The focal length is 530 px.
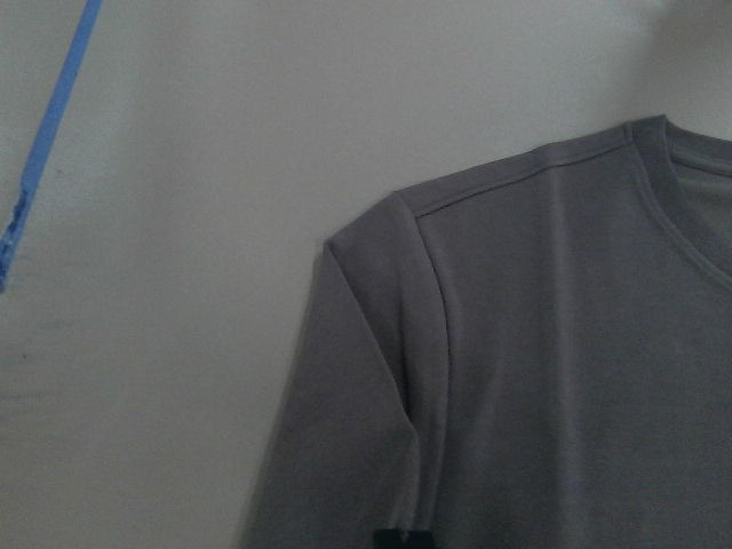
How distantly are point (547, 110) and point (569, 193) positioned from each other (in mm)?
54

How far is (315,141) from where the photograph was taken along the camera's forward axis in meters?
0.28

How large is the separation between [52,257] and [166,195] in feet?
0.20

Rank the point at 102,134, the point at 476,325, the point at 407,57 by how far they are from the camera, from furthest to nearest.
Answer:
the point at 407,57 > the point at 102,134 > the point at 476,325

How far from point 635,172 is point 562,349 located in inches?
4.27

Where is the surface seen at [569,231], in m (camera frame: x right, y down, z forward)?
(0.102, -0.023, 0.267)

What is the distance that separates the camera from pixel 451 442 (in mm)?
228

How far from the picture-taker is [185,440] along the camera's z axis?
226 millimetres

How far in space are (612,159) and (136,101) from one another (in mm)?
258

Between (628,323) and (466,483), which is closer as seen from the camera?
(466,483)

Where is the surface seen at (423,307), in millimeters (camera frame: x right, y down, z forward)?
(27, 14, 250)

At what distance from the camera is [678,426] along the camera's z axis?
0.766 ft

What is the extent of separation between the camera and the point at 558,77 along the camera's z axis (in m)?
0.30

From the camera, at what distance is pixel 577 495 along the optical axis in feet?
0.72

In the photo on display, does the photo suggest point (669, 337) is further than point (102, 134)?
No

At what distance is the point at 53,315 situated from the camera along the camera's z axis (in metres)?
0.24

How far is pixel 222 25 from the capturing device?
31.1 cm

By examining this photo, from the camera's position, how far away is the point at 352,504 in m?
0.22

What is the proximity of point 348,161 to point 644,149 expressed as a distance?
0.521 ft

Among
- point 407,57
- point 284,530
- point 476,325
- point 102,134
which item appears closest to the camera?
point 284,530

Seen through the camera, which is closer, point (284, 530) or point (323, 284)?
point (284, 530)

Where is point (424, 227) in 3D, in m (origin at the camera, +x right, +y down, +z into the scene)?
(0.029, -0.025, 0.265)

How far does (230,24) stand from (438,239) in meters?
0.18
